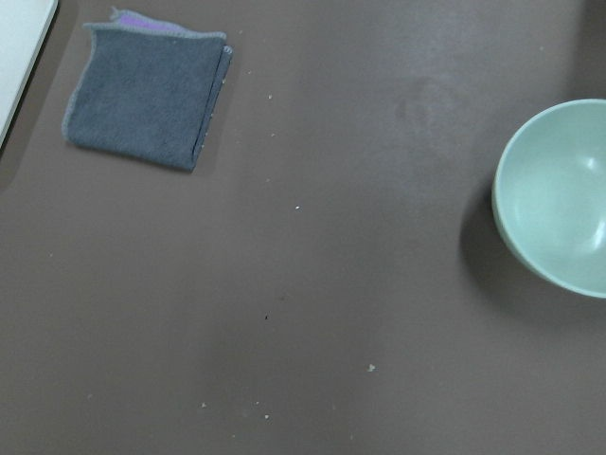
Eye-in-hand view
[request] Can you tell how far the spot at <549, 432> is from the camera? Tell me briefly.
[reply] That's 0.312 m.
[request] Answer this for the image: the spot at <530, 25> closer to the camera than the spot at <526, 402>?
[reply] No
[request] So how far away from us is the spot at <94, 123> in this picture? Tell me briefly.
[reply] Depth: 0.383 m.
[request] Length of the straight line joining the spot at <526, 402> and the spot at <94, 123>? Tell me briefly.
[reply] Straight line: 0.413 m.
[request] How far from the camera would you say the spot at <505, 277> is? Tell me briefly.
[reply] Roughly 0.334 m.
